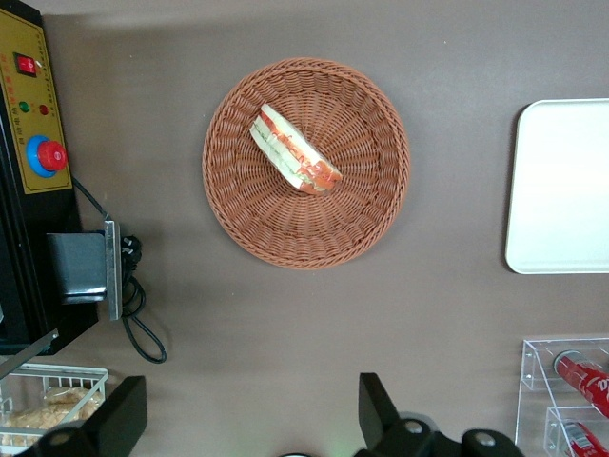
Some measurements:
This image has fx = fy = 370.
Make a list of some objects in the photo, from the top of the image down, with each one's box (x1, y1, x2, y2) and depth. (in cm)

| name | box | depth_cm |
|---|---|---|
| round wicker basket | [203, 58, 409, 269] | 53.3 |
| white rectangular tray | [505, 99, 609, 274] | 56.9 |
| wrapped sandwich | [249, 104, 343, 195] | 47.2 |
| clear plastic container | [516, 338, 609, 457] | 63.9 |
| red soda can | [554, 350, 609, 418] | 56.8 |
| white plastic basket | [0, 364, 108, 455] | 67.0 |
| packaged bread | [2, 387, 104, 447] | 63.4 |

